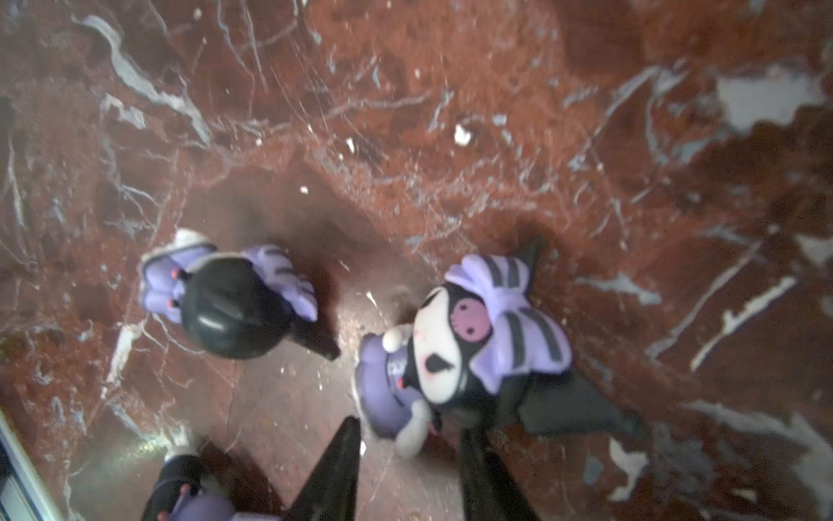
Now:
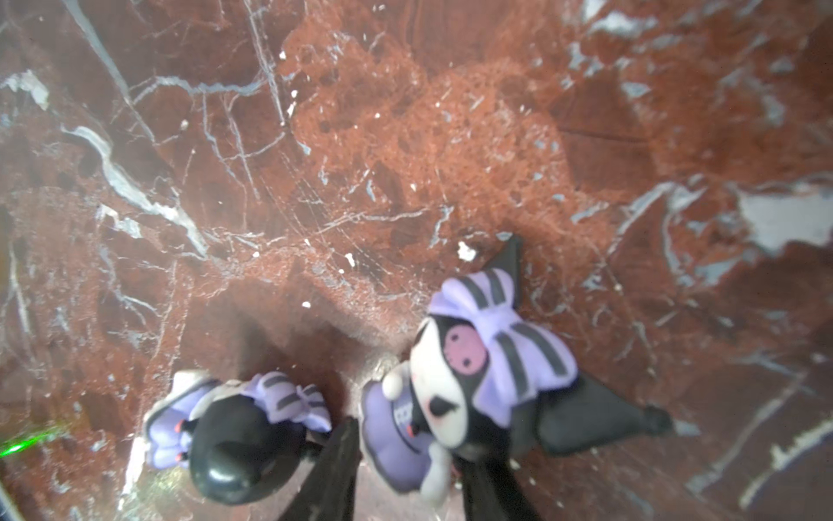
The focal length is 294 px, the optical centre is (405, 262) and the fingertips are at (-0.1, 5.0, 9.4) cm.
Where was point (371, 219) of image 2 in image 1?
[374, 106]
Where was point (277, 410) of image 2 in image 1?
[275, 274]
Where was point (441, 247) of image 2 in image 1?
[439, 131]
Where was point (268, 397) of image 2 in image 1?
[267, 263]
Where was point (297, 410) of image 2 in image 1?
[291, 282]
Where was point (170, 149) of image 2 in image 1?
[182, 38]
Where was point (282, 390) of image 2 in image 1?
[280, 261]
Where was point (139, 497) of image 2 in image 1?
[123, 385]
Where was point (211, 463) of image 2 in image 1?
[203, 302]
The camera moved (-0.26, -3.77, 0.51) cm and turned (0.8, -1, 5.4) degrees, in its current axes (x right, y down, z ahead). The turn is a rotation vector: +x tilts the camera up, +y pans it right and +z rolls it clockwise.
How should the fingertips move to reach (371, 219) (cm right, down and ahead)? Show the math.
Match in image 1: (374, 106)
Lens distortion: small
Without the rotation = (374, 106) rotated by (-0.8, 1, -5.4) degrees = (365, 115)
Shift in y = 115 − 219 = -104 px
Pixels from centre = 115 − 262 = -147 px
Depth = (focal length × move down − pixels from centre × move ahead) ÷ shift = (294 × (-3.77) − (-147) × 0.51) ÷ (-104) = (-1108.38 − (-74.97)) ÷ (-104) = -1033.41 ÷ (-104) = 9.9 cm
Right of the camera = (x − centre x) × depth ÷ focal length = (371 − 405) × 9.9 ÷ 294 = -1.1 cm
Down from the camera = (y − centre y) × depth ÷ focal length = (219 − 262) × 9.9 ÷ 294 = -1.4 cm
Offset = (right, down, depth) − fingertips = (-1.1, -1.4, 9.9) − (-0.1, 5.0, 9.4) = (-1.0, -6.4, 0.5) cm
Between the fingers? no
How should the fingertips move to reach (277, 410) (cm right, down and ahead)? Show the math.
Match in image 1: (275, 274)
Lens distortion: small
Without the rotation = (275, 274) rotated by (-0.8, 1, -5.4) degrees = (283, 290)
Shift in y = 290 − 410 = -120 px
Pixels from centre = 290 − 262 = 28 px
Depth = (focal length × move down − pixels from centre × move ahead) ÷ shift = (294 × (-3.77) − 28 × 0.51) ÷ (-120) = (-1108.38 − 14.28) ÷ (-120) = -1122.66 ÷ (-120) = 9.4 cm
Right of the camera ≈ -4.1 cm
Down from the camera ≈ 4.4 cm
Offset = (right, down, depth) − fingertips = (-4.1, 4.4, 9.4) − (-0.1, 5.0, 9.4) = (-4.0, -0.6, 0.0) cm
Between the fingers? maybe
